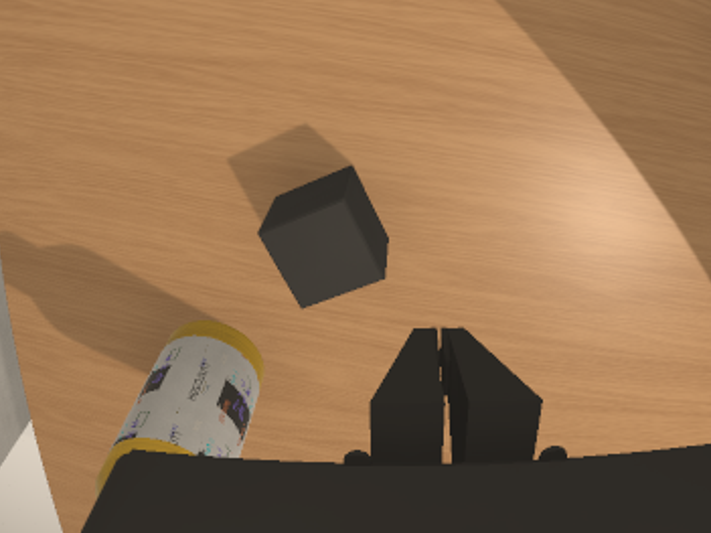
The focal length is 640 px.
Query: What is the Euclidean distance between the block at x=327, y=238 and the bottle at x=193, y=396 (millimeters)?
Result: 100 mm
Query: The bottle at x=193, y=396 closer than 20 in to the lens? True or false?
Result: True
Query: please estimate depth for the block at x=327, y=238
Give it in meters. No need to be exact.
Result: 0.27 m
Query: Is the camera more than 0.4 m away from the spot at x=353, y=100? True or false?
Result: False
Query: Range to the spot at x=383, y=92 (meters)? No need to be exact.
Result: 0.28 m
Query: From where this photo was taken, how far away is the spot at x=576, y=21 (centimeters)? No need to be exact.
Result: 25 cm
